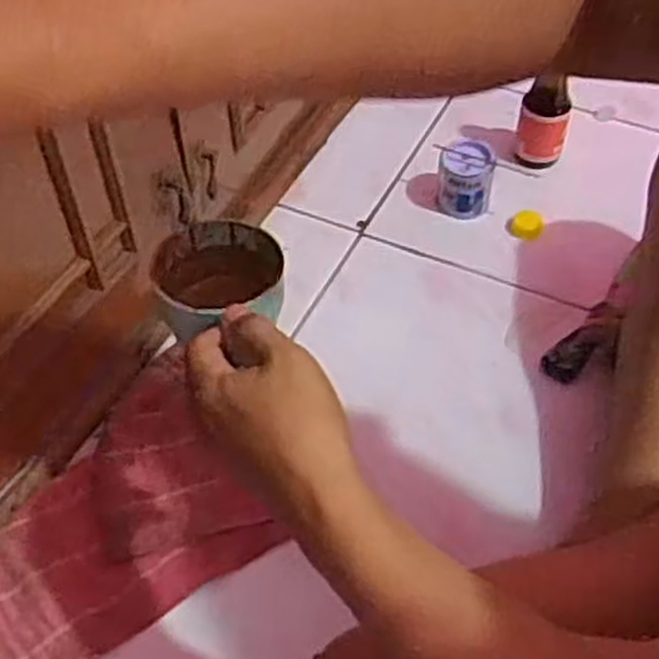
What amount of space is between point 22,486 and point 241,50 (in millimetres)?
505

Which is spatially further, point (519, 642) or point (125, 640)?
point (125, 640)

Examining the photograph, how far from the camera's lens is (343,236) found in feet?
3.007

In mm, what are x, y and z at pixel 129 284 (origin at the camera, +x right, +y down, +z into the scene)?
(-178, -40, 801)

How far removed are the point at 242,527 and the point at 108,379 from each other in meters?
0.186

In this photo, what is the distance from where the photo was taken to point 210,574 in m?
0.683

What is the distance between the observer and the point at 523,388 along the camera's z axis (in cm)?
81.3

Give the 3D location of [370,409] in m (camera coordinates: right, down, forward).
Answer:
(0.037, 0.071, 0.795)

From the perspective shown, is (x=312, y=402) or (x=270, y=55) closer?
(x=270, y=55)

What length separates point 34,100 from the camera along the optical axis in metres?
0.291

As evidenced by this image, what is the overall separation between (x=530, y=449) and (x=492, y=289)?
0.181 metres

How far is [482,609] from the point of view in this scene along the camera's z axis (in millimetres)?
405

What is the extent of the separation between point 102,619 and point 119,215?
30.9cm

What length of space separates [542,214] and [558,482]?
30.4 cm

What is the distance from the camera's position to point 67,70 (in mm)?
292

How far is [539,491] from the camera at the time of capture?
2.465 feet

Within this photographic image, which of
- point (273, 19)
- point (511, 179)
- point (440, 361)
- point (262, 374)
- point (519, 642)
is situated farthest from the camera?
point (511, 179)

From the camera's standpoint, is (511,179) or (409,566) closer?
(409,566)

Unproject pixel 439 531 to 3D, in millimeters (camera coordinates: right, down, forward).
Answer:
(93, 171, 757)

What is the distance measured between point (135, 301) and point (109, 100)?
0.510 meters

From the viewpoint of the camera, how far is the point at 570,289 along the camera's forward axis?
883 mm

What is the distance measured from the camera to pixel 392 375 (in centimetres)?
81.7

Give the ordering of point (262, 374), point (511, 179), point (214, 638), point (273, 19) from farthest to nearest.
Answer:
1. point (511, 179)
2. point (214, 638)
3. point (262, 374)
4. point (273, 19)
